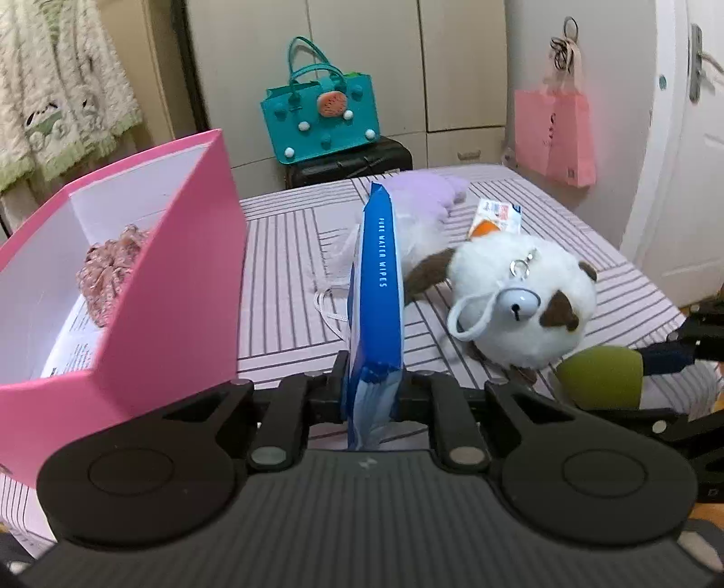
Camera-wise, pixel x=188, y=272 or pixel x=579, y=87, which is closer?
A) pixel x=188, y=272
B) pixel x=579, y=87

A)

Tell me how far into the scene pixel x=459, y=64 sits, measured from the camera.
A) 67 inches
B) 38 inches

B)

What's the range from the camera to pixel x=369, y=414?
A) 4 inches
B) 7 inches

A)

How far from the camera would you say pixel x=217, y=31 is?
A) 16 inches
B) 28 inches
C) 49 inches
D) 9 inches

B)

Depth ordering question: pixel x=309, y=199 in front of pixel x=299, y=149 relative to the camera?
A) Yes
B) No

A)

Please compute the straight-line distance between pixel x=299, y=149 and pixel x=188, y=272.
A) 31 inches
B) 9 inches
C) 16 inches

A)

